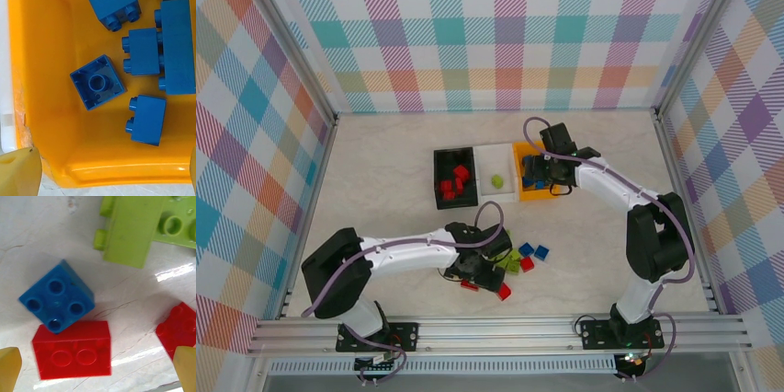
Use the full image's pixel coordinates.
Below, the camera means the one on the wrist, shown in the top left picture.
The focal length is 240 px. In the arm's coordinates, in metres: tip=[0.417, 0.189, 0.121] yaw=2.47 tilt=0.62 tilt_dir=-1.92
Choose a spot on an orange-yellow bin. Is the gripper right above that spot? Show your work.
Orange-yellow bin: pixel (41, 13)
Spot straight below the gripper: (137, 133)
Offset right in the picture ≈ -0.060 m
Offset up in the picture ≈ 0.080 m
Picture right, in the arm's axes = (cos(yaw), sin(yaw)) = (cos(2.47), sin(2.47)) = (-0.783, 0.622)
Picture up, in the arm's axes = (-sin(yaw), cos(yaw)) = (-0.622, -0.783)
Move = offset right · picture right + offset up · picture up = -0.060 · (-0.783, 0.622) + 0.080 · (-0.622, -0.783) = (-0.003, -0.100) m
Goal = tip + move = (0.417, 0.189) + (-0.003, -0.100) = (0.414, 0.089) m
Distance to move = √((-0.003)² + (-0.100)²) = 0.100 m
Lined up (within 0.02 m)? 0.100 ≥ 0.02, so no
